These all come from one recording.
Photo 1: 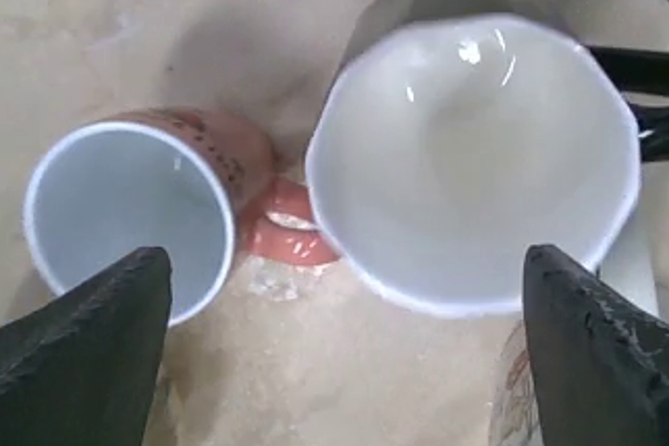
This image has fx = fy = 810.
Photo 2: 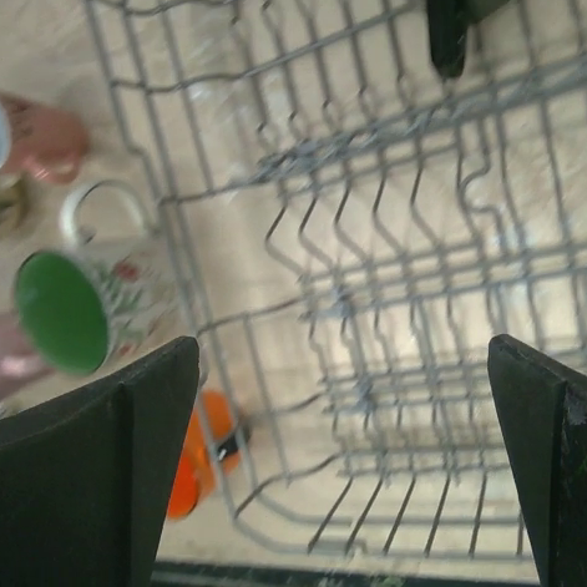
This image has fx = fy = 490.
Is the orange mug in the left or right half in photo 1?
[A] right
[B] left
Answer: B
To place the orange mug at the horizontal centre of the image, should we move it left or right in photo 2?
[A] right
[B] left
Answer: A
